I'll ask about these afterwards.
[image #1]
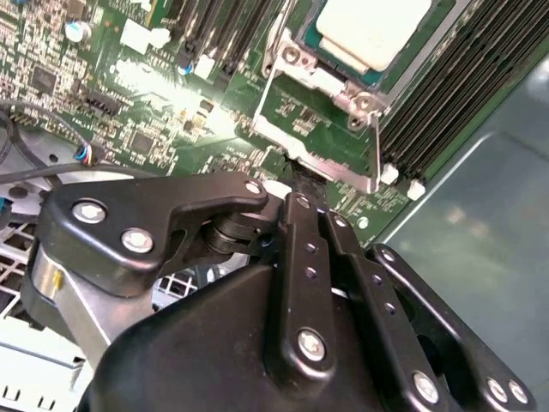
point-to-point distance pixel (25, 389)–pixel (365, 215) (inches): 8.8
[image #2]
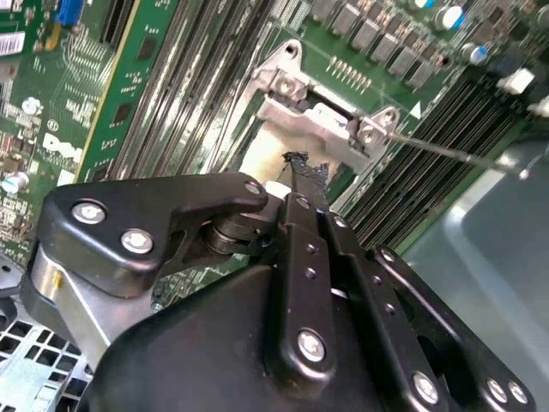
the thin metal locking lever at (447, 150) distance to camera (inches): 6.7
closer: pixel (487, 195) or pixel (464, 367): pixel (464, 367)
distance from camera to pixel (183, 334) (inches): 2.3
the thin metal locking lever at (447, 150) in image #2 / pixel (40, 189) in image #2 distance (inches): 8.4
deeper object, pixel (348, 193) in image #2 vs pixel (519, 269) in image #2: pixel (348, 193) in image #2
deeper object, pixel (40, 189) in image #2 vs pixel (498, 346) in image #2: pixel (40, 189) in image #2
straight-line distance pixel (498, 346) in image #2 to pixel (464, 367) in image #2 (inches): 2.6
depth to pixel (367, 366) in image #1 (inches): 2.9
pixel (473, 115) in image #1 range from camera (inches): 7.4
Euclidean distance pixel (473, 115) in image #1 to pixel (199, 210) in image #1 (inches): 6.7
